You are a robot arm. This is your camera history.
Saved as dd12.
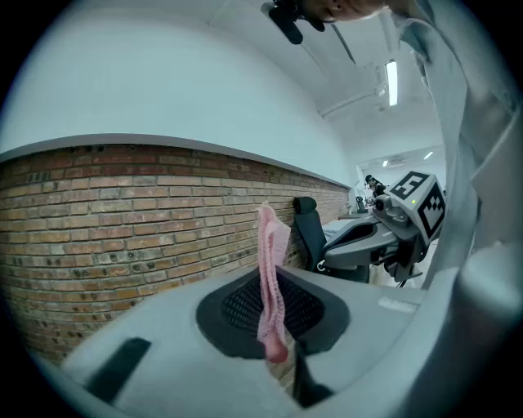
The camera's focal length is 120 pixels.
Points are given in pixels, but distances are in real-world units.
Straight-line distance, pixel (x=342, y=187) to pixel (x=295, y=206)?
About 209 cm.

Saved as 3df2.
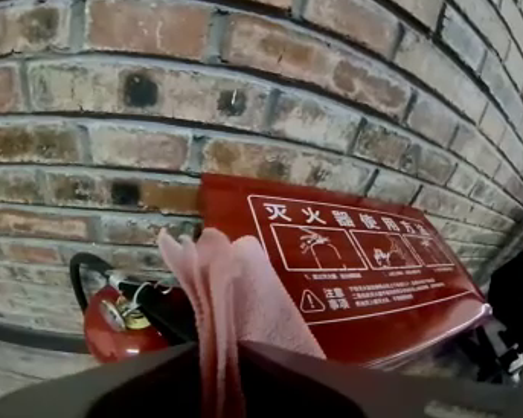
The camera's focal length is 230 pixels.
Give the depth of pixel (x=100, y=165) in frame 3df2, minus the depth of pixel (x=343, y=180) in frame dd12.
-207 cm.

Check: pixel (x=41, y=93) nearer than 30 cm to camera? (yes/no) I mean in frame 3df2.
Yes.

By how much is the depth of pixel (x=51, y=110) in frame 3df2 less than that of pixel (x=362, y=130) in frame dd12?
228 cm.

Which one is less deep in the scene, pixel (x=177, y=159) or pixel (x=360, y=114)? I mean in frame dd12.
Pixel (x=177, y=159).

